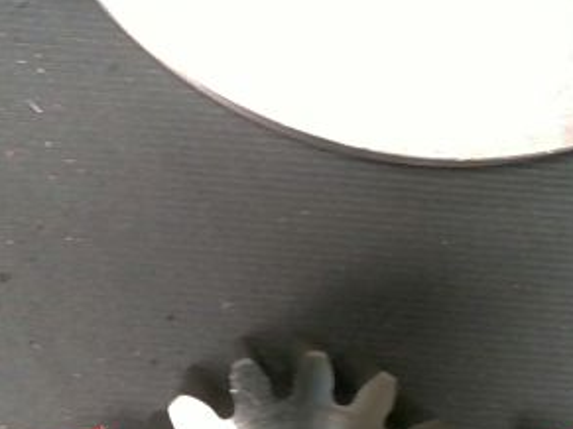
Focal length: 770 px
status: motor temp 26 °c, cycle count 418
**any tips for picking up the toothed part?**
grip it gently but firmly from opposite sides, and avoid knocking or chipping the teeth.

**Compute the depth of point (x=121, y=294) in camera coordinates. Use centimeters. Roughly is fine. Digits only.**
11

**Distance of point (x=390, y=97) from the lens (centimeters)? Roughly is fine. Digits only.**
11

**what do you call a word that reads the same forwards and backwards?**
a palindrome

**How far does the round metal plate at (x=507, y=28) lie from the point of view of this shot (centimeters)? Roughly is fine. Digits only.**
11

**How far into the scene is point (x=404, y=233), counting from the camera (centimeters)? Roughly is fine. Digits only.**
12

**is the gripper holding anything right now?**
i can't see a gripper in this shot, and nothing is clearly being held.

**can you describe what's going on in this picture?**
it's a close view of a dark grey surface with fine ridges and some small specks scattered on it. a very bright, pale item with a curved edge is cut off at the top, and a grey metallic piece with rounded teeth pokes in from the bottom.

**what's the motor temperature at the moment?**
the motor temperature is 26 °c.

